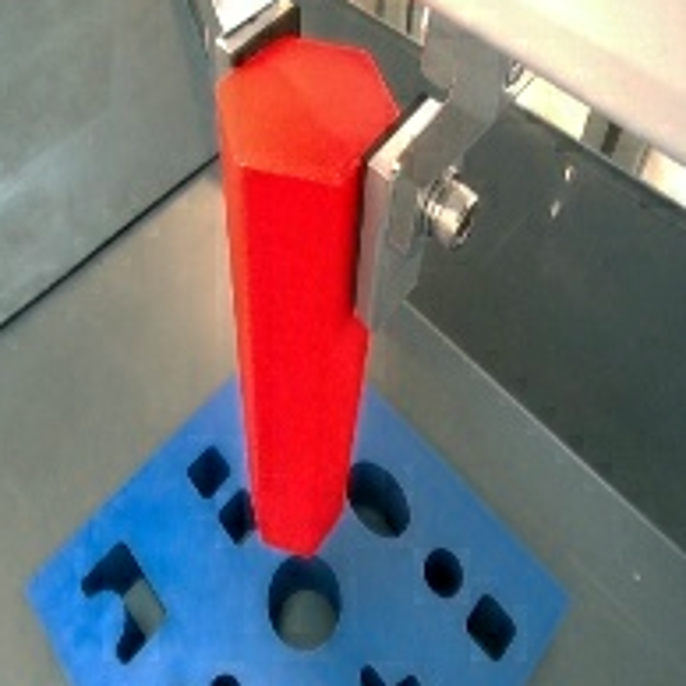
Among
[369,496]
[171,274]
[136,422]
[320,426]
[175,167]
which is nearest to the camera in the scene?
[320,426]

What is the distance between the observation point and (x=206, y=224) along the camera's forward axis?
1.733 ft

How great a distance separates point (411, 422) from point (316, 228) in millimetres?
336

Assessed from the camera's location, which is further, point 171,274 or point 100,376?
point 171,274

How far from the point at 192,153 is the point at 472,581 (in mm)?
409

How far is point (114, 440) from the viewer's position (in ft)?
1.369

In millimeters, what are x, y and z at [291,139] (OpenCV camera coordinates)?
(-10, -30, 109)

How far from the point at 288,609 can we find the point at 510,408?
20.9 centimetres

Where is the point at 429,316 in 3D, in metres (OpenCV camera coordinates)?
(0.073, -0.017, 0.478)

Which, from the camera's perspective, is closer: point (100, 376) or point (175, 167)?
point (100, 376)

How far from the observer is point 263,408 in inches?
5.99

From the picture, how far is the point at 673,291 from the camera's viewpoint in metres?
0.325

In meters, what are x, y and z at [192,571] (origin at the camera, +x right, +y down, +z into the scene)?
(-0.090, 0.103, 0.323)

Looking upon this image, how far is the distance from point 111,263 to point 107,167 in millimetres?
71

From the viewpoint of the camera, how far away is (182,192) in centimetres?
54.8

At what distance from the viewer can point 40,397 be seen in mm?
432

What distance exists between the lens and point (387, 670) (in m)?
0.304

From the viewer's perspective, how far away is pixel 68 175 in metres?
0.492

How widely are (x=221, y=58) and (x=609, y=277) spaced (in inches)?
11.56

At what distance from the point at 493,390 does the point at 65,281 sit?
38.6 cm

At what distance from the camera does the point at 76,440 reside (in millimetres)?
415

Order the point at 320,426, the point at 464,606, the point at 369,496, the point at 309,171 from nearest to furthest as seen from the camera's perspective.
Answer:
the point at 309,171, the point at 320,426, the point at 464,606, the point at 369,496
